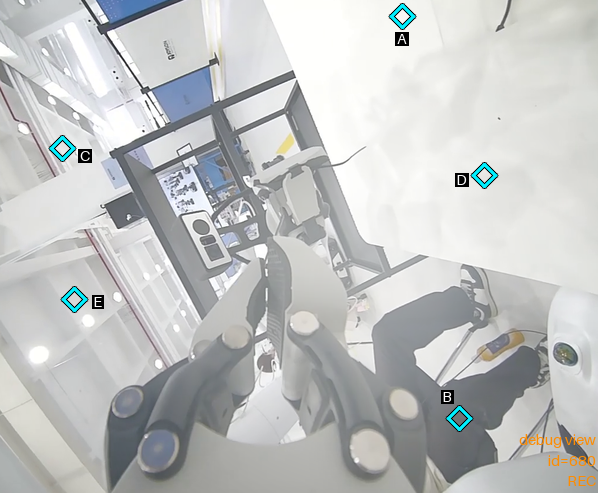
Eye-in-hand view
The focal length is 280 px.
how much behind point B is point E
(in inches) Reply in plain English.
Point E is 90.6 in farther back.
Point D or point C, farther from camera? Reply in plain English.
That would be point C.
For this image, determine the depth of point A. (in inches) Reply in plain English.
About 10.8 in.
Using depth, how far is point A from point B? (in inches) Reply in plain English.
Best guess: 37.8 in.
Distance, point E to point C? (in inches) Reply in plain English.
Roughly 87.1 in.
